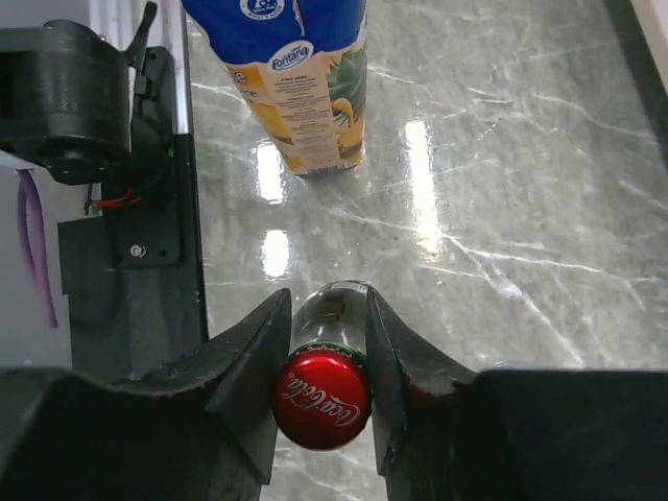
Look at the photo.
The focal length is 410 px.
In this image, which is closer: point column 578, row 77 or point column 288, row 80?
point column 288, row 80
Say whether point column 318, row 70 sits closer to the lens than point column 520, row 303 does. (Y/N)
Y
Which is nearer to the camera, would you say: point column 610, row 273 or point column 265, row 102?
point column 265, row 102
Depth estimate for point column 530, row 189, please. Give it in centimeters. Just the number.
35.0
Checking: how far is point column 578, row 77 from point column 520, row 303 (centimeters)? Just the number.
20.3
